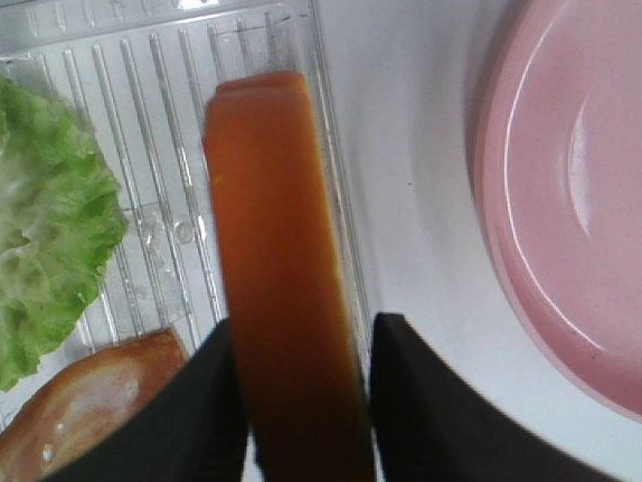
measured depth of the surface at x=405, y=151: 22 cm
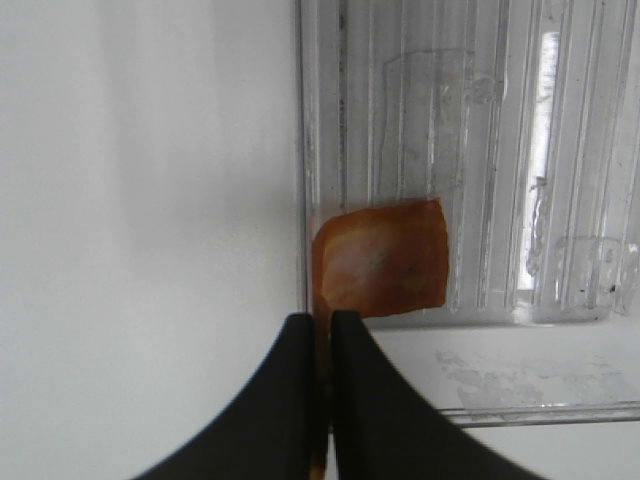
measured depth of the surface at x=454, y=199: 19 cm
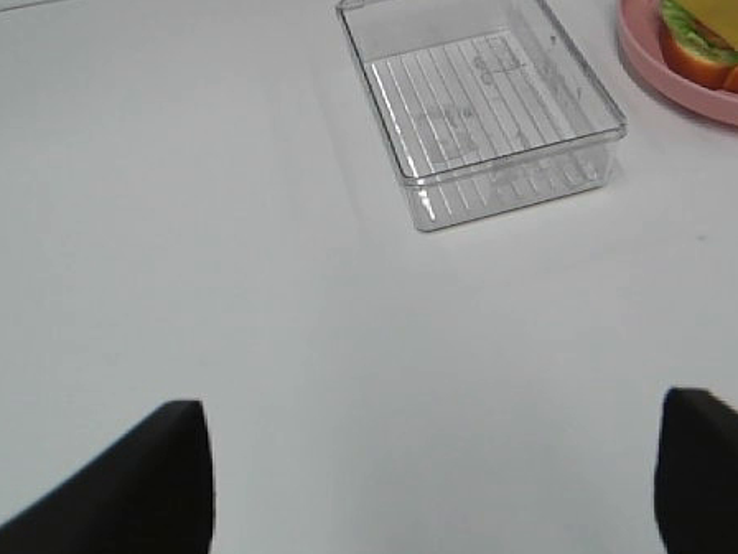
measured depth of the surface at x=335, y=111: 55 cm
